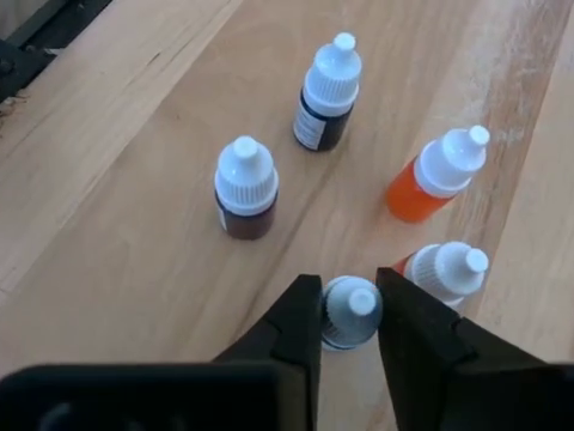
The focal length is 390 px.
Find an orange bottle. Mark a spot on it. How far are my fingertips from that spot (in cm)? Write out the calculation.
Where the fingertips would meet: pixel (348, 284), depth ≈ 10.9 cm
Orange bottle: pixel (437, 174), depth ≈ 11.7 cm
Forward = object depth − fingertip depth = 11.7 − 10.9 = 0.8 cm
Right of the fingertips ≈ 2.7 cm
Down from the fingertips ≈ -3.2 cm
Straight-line distance = √(forward² + right² + down²) = √(0.8² + 2.7² + (-3.2)²) = 4.3 cm
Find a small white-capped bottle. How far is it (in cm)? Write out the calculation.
Location: (330, 83)
Edges: (304, 84), (356, 99)
Apparent size = √((356 − 304)² + (99 − 84)²) = 54 px
Actual size ≈ 1.7 cm
Depth = focal length × actual size ÷ apparent size = 390 × 1.7 ÷ 54 = 12.3 cm
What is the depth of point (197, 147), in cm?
14.3
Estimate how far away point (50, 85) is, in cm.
14.2
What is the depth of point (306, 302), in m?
0.082
